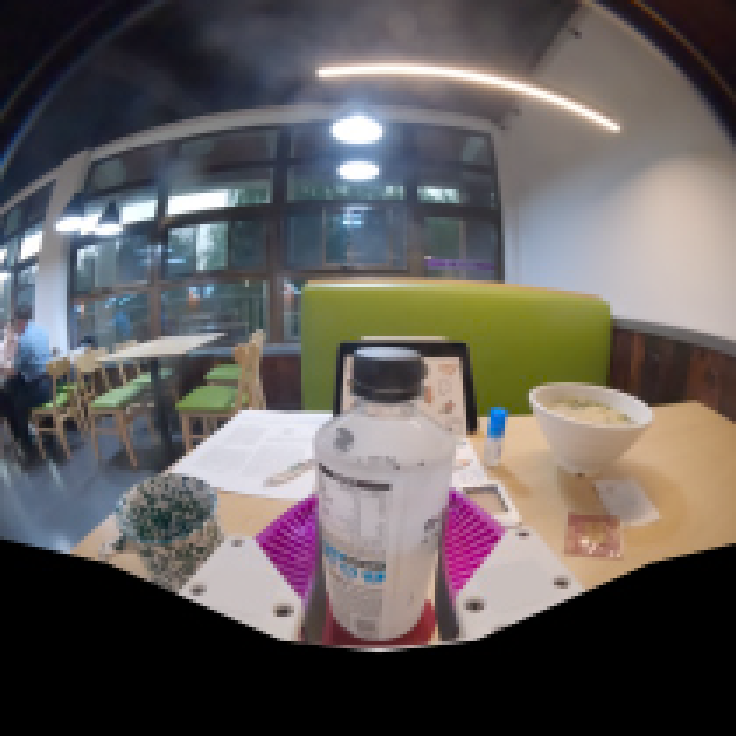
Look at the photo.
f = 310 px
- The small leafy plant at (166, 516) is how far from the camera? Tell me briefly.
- That's 7.1 in.
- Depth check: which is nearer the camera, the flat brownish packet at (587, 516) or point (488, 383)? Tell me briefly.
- That's the flat brownish packet at (587, 516).
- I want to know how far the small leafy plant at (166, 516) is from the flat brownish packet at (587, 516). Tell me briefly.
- Roughly 16.2 in.
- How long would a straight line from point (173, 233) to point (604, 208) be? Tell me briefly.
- Around 143.3 in.
